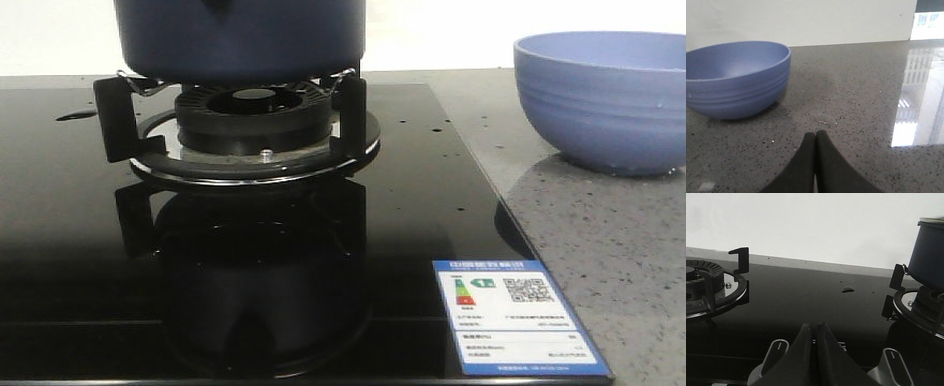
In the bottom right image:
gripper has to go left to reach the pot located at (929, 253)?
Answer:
nope
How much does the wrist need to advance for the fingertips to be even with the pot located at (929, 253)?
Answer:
Something like 17.5 centimeters.
